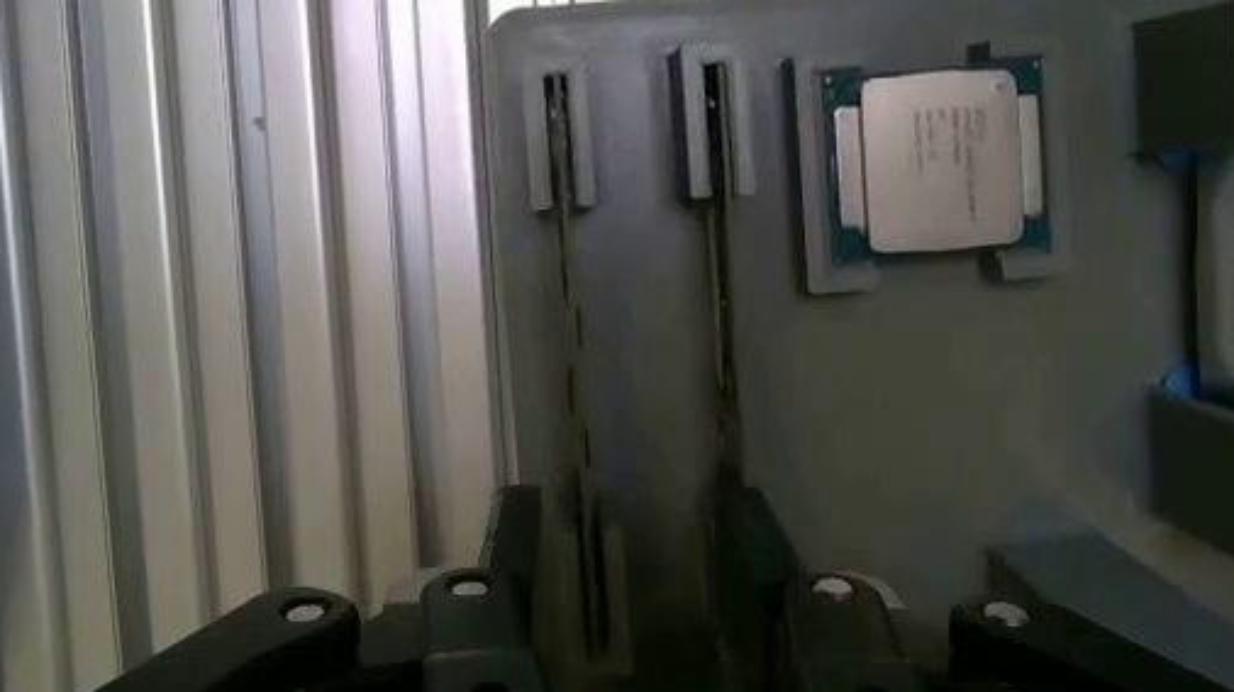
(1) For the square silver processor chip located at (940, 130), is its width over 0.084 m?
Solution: no
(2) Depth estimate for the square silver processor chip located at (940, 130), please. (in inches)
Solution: 8.9
